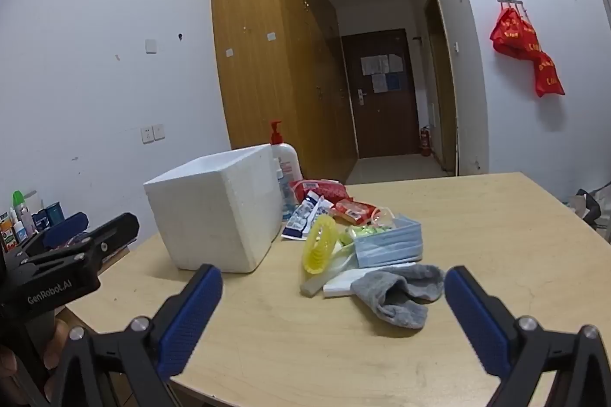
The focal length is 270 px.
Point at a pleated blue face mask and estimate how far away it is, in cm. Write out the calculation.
Position in the image: (400, 244)
Edges: (354, 245), (421, 236)
Apparent size = sqrt((421 - 354)**2 + (245 - 236)**2) = 68 px
True size ~ 9.0 cm
Distance = focal length * true size / apparent size = 270 * 9.0 / 68 = 35.7 cm
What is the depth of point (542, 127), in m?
1.332
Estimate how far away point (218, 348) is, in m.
0.230
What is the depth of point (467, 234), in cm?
37.5
